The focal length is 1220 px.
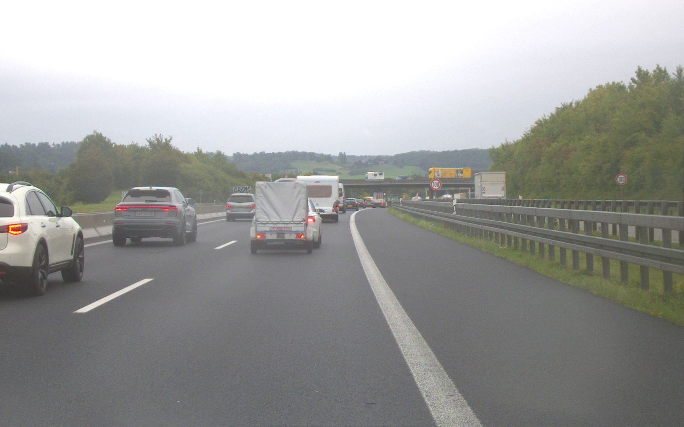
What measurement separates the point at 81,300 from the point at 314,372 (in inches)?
291

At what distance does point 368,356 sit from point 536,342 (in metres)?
2.07

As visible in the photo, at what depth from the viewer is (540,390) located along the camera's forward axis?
9453 mm

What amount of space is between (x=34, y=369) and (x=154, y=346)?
68.8 inches

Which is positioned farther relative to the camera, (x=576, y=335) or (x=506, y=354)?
(x=576, y=335)

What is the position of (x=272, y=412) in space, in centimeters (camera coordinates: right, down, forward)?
(-46, 139, 839)

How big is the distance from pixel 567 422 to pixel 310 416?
1.73 metres

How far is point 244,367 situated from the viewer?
10.5m

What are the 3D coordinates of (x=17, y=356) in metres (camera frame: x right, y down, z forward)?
(-2.97, 1.35, 11.24)

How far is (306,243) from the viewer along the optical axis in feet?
99.2

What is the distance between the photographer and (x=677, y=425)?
808 cm

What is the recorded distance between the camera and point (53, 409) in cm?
865

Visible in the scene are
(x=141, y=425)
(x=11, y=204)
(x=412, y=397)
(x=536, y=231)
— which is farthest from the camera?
(x=536, y=231)

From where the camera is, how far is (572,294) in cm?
1834

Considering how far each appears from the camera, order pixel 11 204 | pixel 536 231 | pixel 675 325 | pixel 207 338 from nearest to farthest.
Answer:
pixel 207 338 < pixel 675 325 < pixel 11 204 < pixel 536 231

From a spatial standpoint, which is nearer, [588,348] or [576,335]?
[588,348]

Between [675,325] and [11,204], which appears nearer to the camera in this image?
[675,325]

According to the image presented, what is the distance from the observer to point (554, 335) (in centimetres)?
1337

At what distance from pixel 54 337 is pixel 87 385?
3.22 metres

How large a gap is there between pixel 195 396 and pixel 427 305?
7.81 metres

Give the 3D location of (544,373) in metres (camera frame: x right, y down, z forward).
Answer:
(1.72, 1.37, 10.22)

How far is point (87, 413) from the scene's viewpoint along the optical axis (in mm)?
8419

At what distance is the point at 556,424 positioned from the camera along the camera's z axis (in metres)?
8.07
